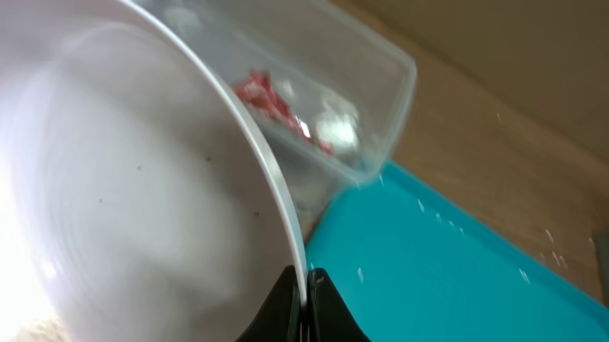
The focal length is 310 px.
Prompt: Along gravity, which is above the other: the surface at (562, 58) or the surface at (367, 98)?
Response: the surface at (562, 58)

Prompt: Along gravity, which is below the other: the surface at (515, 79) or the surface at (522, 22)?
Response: the surface at (515, 79)

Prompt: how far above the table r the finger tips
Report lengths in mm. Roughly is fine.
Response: roughly 200 millimetres

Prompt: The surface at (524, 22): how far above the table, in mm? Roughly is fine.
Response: roughly 113 millimetres

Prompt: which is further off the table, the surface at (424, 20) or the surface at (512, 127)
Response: the surface at (424, 20)

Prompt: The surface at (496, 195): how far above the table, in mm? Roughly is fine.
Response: roughly 0 millimetres

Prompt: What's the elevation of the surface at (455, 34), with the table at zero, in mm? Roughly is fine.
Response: roughly 44 millimetres

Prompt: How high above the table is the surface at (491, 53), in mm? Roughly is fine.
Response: roughly 50 millimetres

